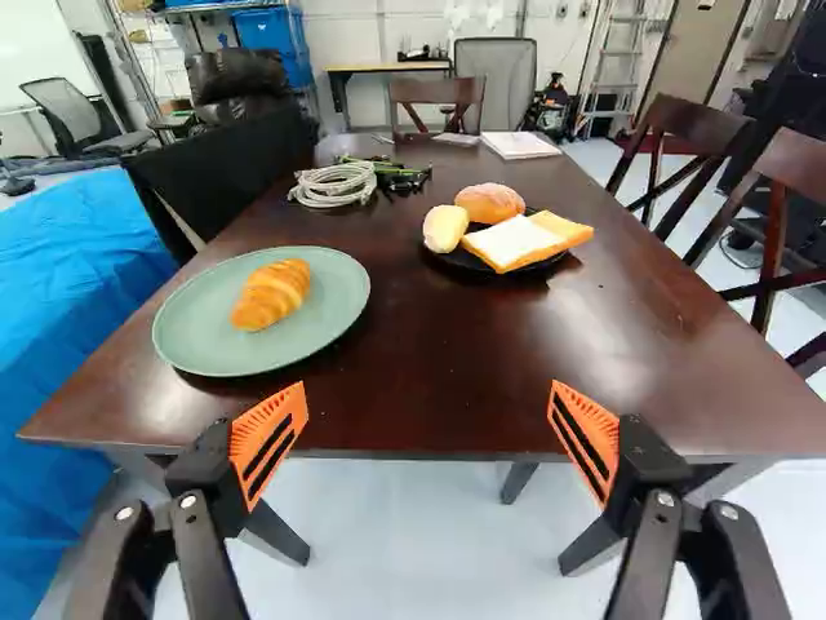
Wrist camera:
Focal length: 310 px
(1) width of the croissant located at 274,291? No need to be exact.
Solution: I'd put it at 3 inches.
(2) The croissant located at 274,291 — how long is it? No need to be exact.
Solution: Roughly 4 inches at its longest.
